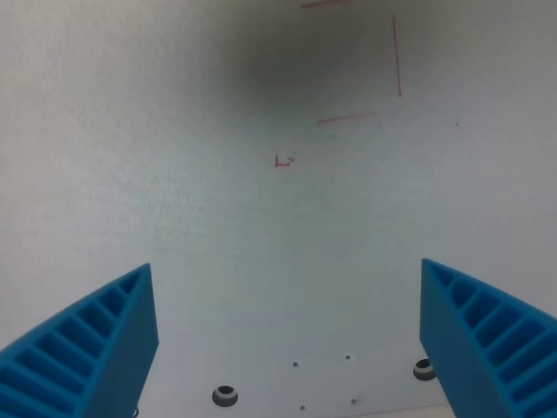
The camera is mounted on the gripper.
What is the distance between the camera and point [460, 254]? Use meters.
0.334 m
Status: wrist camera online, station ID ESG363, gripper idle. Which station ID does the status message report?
The status message reports station ID ESG363.
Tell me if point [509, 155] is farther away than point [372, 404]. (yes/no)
no
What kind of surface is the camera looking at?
A bare, pale grey tabletop
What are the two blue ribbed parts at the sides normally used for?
Gripping and holding objects
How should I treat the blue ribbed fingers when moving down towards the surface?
Lower them slowly and stop at light contact so they don't get bent or scrape the surface.
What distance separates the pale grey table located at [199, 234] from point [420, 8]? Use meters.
0.143 m
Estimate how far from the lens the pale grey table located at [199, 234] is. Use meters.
0.326 m
